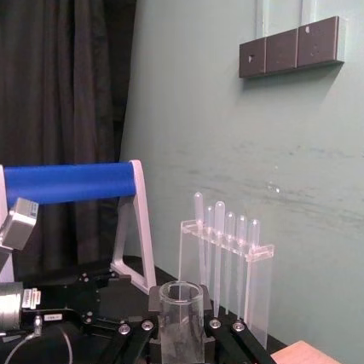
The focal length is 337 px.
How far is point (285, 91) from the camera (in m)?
0.818
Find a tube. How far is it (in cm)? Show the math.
Pixel: (180, 320)
Edge pixels: (158, 322), (203, 322)
Apparent size = 203 - 158 = 45 px
Physical size ≈ 1.9 cm
Depth = focal length * physical size / apparent size = 337 * 1.9 / 45 = 14.2 cm
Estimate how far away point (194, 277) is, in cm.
57.9
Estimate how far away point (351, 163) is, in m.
0.697
